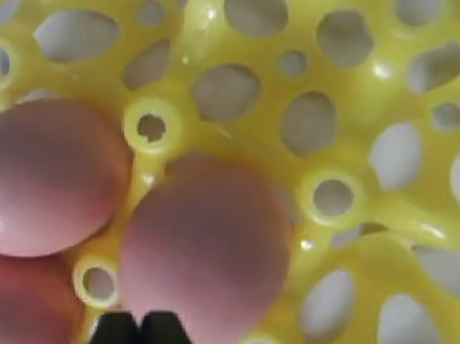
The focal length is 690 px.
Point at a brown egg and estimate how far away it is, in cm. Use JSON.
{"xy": [40, 181], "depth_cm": 17.2}
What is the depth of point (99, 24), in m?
0.213
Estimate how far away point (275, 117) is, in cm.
17.7
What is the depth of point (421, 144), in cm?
17.5
